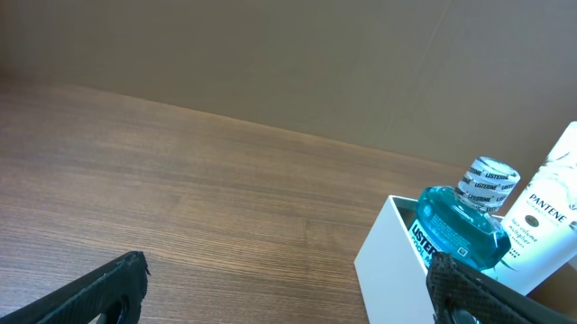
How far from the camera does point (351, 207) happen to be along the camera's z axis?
43.7 cm

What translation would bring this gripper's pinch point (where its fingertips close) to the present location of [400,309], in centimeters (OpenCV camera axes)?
(8.9, 8.2, 13.4)

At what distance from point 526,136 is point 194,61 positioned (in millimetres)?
717

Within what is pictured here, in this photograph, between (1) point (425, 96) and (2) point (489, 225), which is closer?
(2) point (489, 225)

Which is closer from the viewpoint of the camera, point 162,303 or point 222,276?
point 162,303

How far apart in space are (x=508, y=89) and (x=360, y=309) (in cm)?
55.3

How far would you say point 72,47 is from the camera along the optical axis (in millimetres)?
532

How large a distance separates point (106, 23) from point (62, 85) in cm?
15.6

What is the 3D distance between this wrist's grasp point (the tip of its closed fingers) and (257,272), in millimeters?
219

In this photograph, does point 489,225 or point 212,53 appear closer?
point 489,225

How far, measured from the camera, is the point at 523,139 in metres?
0.639

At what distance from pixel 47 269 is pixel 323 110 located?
0.492 meters

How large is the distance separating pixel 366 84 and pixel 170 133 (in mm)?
376

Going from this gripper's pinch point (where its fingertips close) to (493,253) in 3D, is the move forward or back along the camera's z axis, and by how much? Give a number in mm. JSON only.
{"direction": "forward", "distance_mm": 123}

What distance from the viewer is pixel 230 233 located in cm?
33.6

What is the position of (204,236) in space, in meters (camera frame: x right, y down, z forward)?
(-0.093, 0.081, 0.322)

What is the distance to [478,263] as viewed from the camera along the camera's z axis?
0.224m

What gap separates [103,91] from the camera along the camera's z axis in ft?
1.892

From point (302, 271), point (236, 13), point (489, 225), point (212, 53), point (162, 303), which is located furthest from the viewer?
point (212, 53)

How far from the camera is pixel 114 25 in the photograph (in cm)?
51.3

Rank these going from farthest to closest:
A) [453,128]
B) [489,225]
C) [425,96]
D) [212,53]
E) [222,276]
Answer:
[453,128], [425,96], [212,53], [222,276], [489,225]

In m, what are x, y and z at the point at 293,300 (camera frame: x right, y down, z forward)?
(0.004, 0.132, 0.280)

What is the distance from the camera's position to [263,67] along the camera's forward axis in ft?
1.819

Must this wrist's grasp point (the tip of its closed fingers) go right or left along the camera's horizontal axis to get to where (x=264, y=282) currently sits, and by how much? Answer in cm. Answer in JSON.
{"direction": "left", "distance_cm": 2.3}

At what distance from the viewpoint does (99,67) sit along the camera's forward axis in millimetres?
552

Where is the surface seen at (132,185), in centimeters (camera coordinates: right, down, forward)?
(-19.5, 2.9, 36.4)

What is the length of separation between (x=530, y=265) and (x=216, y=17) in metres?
0.546
